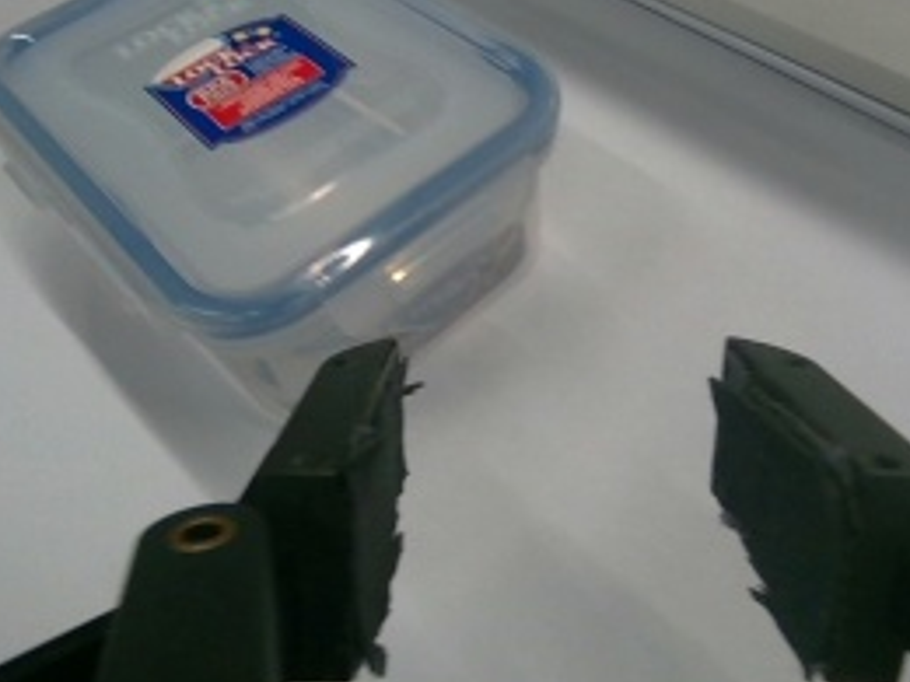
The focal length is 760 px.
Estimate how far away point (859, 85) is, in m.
0.212
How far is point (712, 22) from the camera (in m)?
0.237
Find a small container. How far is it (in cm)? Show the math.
Location: (271, 127)
Opposite edges: (102, 275), (446, 10)
Apparent size = sqrt((446 - 102)^2 + (275 - 10)^2) = 434 px
True size: about 9.4 cm
Depth = focal length * true size / apparent size = 760 * 9.4 / 434 = 16.5 cm
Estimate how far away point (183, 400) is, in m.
0.181
